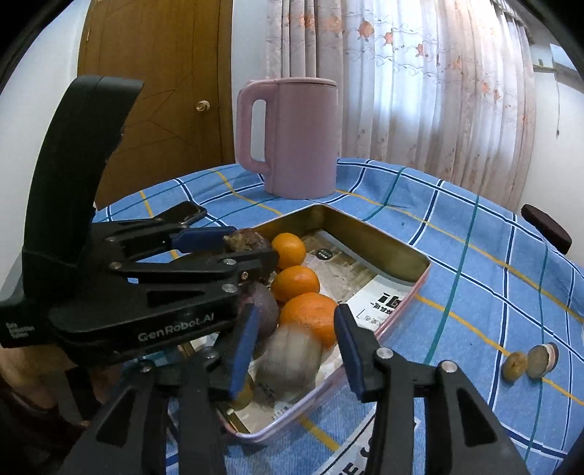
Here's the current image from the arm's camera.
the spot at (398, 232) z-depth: 29.7 cm
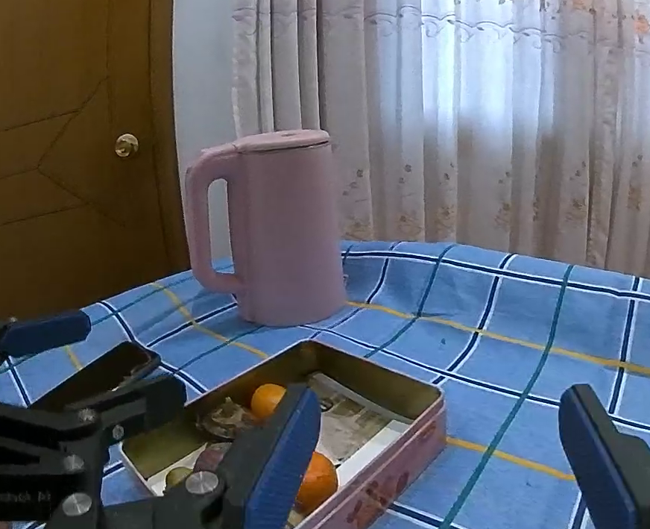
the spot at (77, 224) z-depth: 106.0 cm
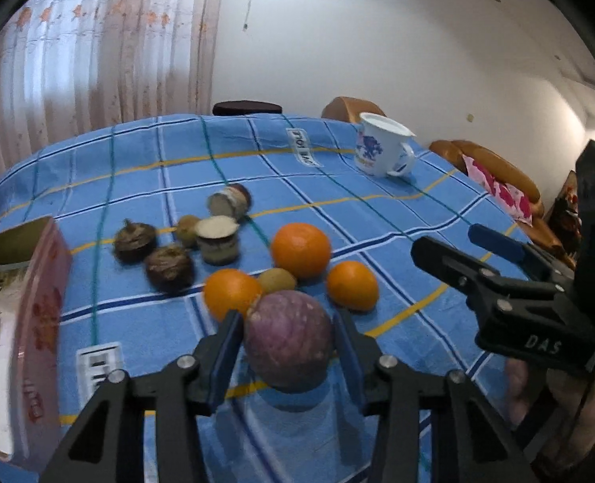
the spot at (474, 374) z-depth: 13.3 cm
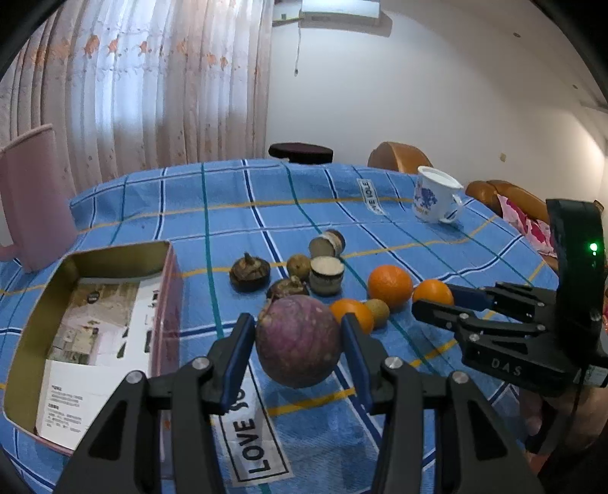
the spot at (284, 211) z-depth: 36.9 cm
